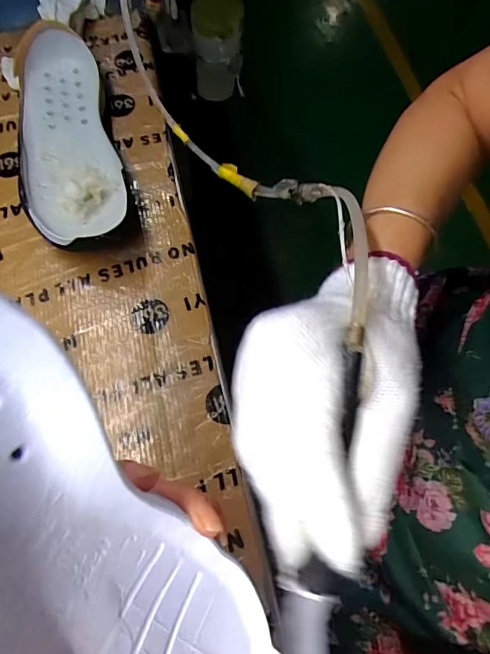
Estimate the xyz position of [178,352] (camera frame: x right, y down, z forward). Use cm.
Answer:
(-5.8, 2.2, 38.6)

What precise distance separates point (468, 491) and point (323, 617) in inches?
6.72

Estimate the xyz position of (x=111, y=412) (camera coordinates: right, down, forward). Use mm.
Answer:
(-108, 69, 363)

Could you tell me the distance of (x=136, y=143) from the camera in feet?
1.529

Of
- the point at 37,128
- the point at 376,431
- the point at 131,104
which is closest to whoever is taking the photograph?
the point at 376,431

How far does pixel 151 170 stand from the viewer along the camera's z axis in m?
0.454

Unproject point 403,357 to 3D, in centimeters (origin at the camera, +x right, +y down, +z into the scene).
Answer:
(7.2, 1.4, 20.5)

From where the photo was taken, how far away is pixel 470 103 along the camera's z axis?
0.308m

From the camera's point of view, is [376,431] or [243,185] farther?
[243,185]

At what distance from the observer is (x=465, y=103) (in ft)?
1.022

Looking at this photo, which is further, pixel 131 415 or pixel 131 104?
pixel 131 104

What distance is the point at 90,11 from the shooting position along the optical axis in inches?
20.63

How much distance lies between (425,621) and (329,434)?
0.272 metres

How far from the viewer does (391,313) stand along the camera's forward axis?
224 millimetres

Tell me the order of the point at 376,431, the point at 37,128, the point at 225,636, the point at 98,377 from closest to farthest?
the point at 376,431 < the point at 225,636 < the point at 98,377 < the point at 37,128

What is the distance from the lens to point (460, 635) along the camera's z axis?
0.335 metres

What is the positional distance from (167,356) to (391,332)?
221 millimetres

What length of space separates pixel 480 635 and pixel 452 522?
0.261ft

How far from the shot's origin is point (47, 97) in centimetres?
45.9

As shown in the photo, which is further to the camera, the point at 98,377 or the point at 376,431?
the point at 98,377

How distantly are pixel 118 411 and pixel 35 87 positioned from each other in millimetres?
355

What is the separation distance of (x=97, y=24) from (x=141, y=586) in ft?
1.982

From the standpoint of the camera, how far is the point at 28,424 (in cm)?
14.5
